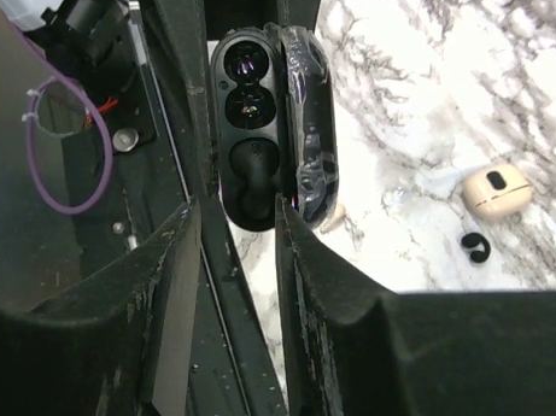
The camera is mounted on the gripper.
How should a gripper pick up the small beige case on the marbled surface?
Grip it gently by its sides.
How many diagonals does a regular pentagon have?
Five diagonals.
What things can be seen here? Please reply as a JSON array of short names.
["dark gripper fingers", "black case with round openings", "clear tape or plastic film", "marbled white surface", "small beige case", "small black curved item", "purple cable"]
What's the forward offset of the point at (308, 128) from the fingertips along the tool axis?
Approx. 13 mm
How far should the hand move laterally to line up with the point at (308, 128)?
21 mm right
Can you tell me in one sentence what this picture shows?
A close view past dark gripper fingers shows a black case with round openings, a marbled white surface with a small beige case and a black curved item on it, and a purple cable off to the left.
